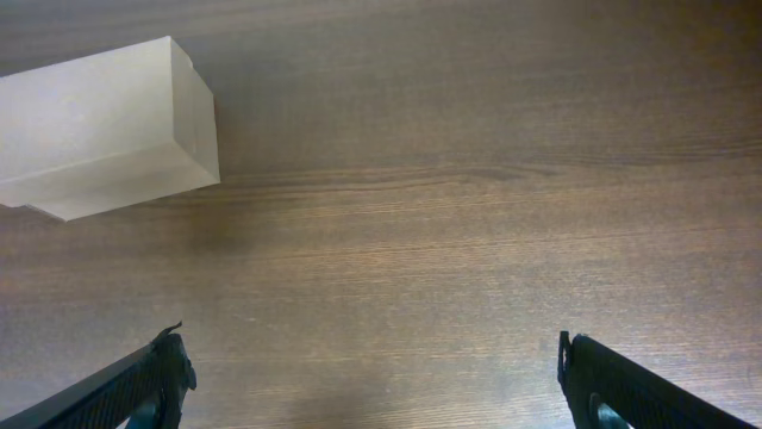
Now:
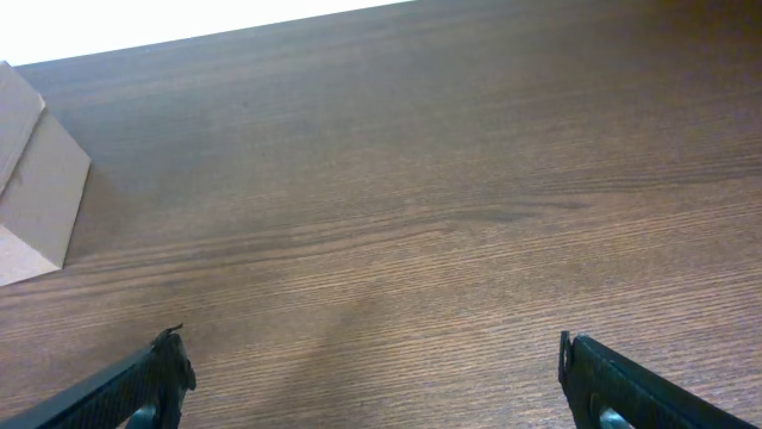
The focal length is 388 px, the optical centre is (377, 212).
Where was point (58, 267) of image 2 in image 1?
[218, 181]
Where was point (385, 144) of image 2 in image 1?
[428, 106]
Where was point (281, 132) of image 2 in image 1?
[351, 85]
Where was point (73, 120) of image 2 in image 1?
[184, 51]
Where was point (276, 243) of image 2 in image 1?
[354, 179]
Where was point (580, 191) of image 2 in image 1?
[556, 162]
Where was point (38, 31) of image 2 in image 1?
out of view
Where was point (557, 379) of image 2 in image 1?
[508, 277]
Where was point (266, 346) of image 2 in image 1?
[352, 243]
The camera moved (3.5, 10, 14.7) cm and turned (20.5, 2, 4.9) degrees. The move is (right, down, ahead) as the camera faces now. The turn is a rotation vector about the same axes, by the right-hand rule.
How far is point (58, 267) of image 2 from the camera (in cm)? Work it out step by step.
In image 1: (218, 181)
Lens distortion: small
With the camera's turn undone = (218, 181) rotated by (-20.5, -2, -4.9) degrees = (198, 339)
Disparity in x = 198 - 58 = 140 px
Pixels from centre = 198 - 377 = -179 px
Depth = (focal length * move right - pixels from centre * move ahead) / disparity = (388 * 3.5 - (-179) * 14.7) / 140 = (1358 - (-2631.3)) / 140 = 3989.3 / 140 = 28.5 cm
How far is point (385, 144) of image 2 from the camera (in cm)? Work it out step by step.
In image 1: (428, 106)
Lens distortion: small
With the camera's turn undone = (428, 106) rotated by (-20.5, -2, -4.9) degrees = (410, 244)
Disparity in y = 244 - 144 = 100 px
Pixels from centre = 244 - 212 = 32 px
Depth = (focal length * move down - pixels from centre * move ahead) / disparity = (388 * 10 - 32 * 14.7) / 100 = (3880 - 470.4) / 100 = 3409.6 / 100 = 34.1 cm
